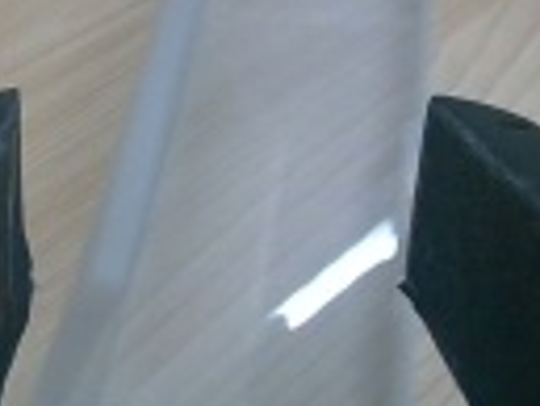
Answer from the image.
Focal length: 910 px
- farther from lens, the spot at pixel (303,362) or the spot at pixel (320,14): the spot at pixel (320,14)
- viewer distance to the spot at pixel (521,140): 9.7 cm
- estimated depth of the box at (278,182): 24.8 cm
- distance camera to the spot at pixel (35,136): 26.1 cm
